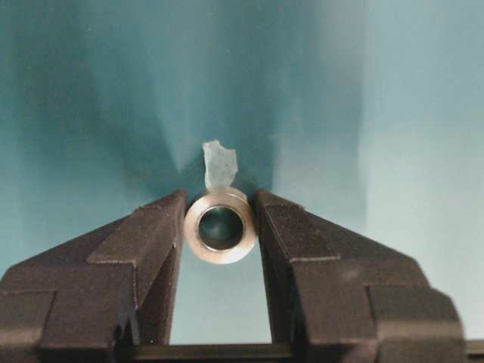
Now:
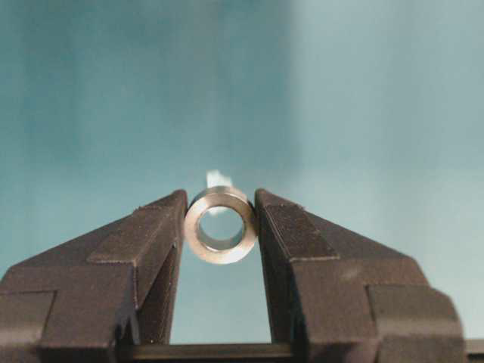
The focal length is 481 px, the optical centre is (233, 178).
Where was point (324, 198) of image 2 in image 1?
[356, 188]
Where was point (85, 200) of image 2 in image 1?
[41, 192]
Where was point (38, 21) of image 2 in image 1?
out of view
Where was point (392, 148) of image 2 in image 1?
[450, 122]
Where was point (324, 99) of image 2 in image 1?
[360, 54]
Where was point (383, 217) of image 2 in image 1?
[431, 212]
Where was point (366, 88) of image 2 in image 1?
[420, 38]
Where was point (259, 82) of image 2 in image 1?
[271, 31]
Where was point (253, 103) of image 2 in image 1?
[263, 61]
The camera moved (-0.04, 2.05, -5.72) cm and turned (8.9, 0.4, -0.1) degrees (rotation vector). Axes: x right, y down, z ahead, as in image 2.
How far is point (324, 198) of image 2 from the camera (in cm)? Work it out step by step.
In image 1: (356, 188)
Lens distortion: small
Corrected for the turn = (356, 188) rotated by (-8.9, -0.4, 0.1) degrees = (354, 264)
Disparity in y = 264 - 198 = 66 px
Pixels from centre = 264 - 178 = 86 px
Depth = (focal length × move down - pixels from centre × move ahead) / disparity = (481 × 2.05 - 86 × (-5.72)) / 66 = (986.05 - (-491.92)) / 66 = 1477.97 / 66 = 22.4 cm
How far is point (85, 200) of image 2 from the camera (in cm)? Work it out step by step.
In image 1: (41, 192)
Lens distortion: small
Corrected for the turn = (41, 192) rotated by (-8.9, -0.4, 0.1) degrees = (34, 268)
Disparity in y = 268 - 200 = 68 px
Pixels from centre = 268 - 178 = 90 px
Depth = (focal length × move down - pixels from centre × move ahead) / disparity = (481 × 2.05 - 90 × (-5.72)) / 68 = (986.05 - (-514.8)) / 68 = 1500.85 / 68 = 22.1 cm
